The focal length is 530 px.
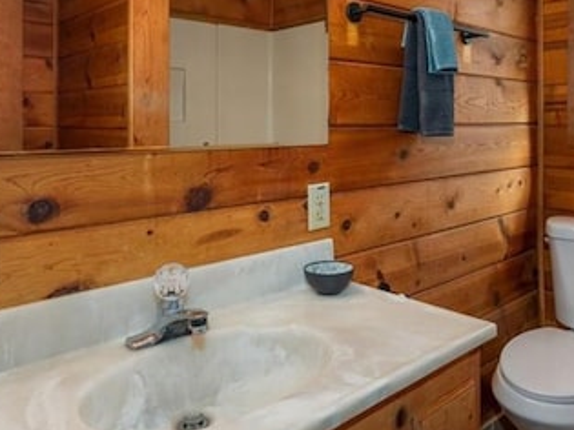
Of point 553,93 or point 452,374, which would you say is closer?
point 452,374

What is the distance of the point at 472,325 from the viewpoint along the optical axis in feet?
3.52

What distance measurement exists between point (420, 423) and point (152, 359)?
501mm

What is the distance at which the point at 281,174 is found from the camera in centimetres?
134

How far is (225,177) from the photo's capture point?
49.2 inches

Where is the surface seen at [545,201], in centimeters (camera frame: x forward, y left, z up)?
(217, -112, 6)

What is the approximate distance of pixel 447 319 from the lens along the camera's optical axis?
3.65 feet

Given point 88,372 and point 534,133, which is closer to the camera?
point 88,372

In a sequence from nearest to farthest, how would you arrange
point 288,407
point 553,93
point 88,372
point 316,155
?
point 288,407
point 88,372
point 316,155
point 553,93

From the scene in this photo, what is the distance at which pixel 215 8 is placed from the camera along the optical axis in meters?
1.20

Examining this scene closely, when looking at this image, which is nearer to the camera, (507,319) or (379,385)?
(379,385)

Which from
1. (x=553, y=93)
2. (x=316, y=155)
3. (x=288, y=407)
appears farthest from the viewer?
(x=553, y=93)

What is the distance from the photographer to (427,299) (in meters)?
1.75

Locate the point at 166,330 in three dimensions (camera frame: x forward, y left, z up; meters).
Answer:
(1.09, 0.22, -0.22)

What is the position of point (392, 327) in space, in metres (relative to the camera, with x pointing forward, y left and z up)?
(1.09, -0.22, -0.23)

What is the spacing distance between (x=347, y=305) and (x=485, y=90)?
1106 mm

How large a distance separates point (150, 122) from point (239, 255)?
37 centimetres

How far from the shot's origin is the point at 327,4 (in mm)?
1364

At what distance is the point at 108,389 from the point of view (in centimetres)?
98

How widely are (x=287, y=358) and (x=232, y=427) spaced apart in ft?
1.14

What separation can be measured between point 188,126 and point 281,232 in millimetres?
359

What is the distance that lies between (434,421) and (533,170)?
1.52 metres

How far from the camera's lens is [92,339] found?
42.5 inches
